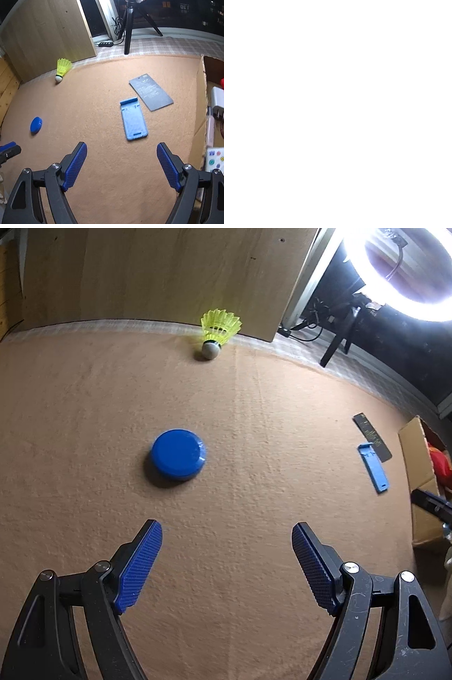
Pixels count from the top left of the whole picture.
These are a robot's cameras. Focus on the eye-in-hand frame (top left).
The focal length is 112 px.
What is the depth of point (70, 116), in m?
0.241
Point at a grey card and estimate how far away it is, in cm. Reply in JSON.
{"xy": [150, 94], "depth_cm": 21.5}
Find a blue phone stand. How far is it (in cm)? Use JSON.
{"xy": [133, 119], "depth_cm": 19.6}
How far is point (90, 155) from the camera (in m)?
0.185
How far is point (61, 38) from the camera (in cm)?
29.5
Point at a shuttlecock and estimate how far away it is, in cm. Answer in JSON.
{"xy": [62, 69], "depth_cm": 32.3}
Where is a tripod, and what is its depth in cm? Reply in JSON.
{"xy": [129, 24], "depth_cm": 25.6}
